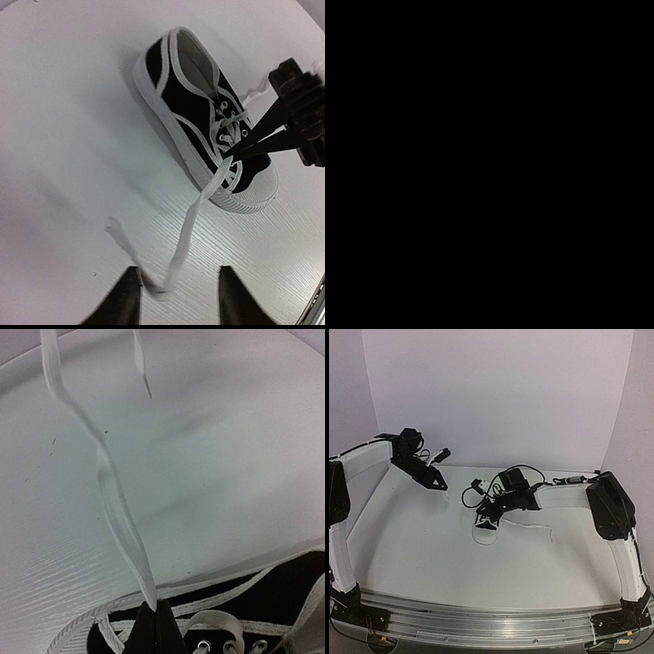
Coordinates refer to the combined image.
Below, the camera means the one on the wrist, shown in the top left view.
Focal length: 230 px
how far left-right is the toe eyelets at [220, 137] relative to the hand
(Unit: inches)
Maybe 1.7 inches right.
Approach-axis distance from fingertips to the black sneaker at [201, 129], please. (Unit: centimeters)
Roughly 16.9 centimeters.
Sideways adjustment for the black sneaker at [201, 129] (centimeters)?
Looks like 2.1 centimeters right.
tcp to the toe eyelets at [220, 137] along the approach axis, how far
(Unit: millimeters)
Something like 176 millimeters.
